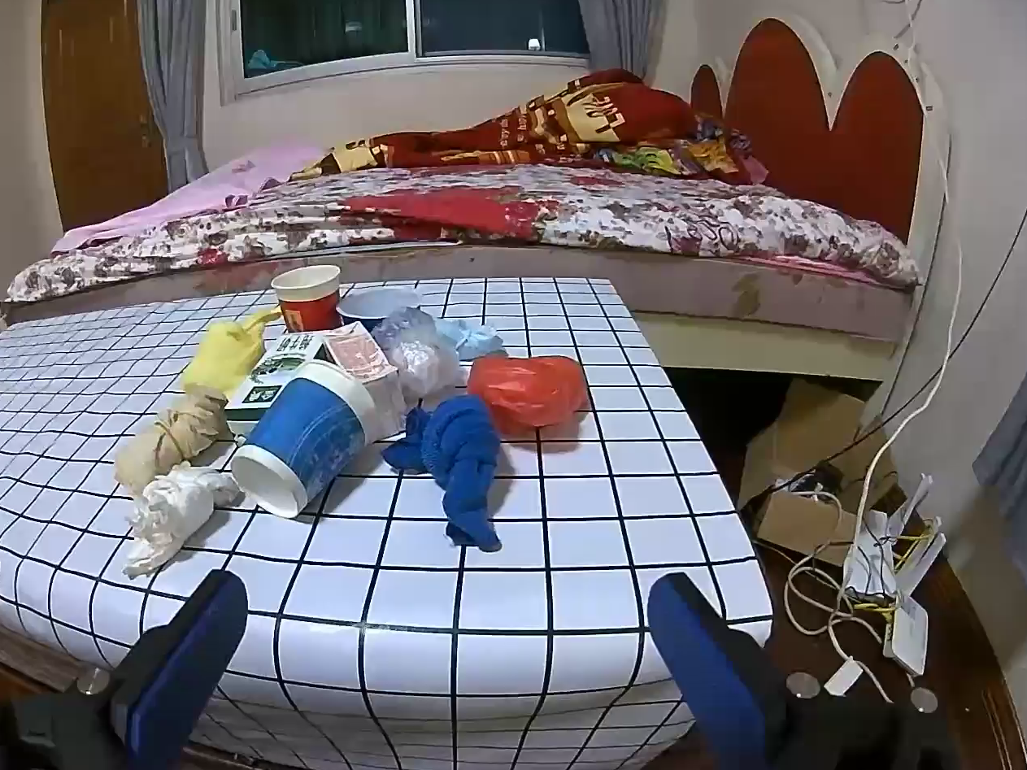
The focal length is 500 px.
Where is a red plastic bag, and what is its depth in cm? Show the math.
Pixel: (537, 393)
Edges: (521, 359), (534, 426)
Apparent size = √((534 - 521)² + (426 - 359)²) = 68 px
Real size ≈ 4.6 cm
Depth = focal length × real size / apparent size = 500 × 4.6 / 68 = 33.8 cm
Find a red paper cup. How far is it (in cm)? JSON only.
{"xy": [311, 290], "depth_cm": 43.9}
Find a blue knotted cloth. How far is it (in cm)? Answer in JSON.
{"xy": [455, 441], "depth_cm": 28.7}
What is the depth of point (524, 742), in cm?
29.0
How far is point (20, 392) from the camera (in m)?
0.484
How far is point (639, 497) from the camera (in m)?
0.292
